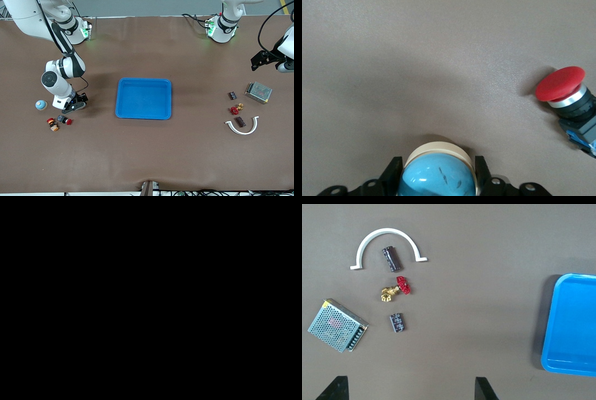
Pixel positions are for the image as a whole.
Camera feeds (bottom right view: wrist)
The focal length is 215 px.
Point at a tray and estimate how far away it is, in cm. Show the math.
Position in the image: (573, 322)
Endpoints: (570, 273), (570, 374)
Span in pixels = 374 - 273 = 101 px
True span ≈ 26.7 cm
Depth = focal length · true span / span in pixels = 215 · 26.7 / 101 = 56.8 cm
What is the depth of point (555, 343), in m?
0.588
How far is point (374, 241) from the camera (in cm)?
56.6
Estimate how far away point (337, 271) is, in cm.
58.1
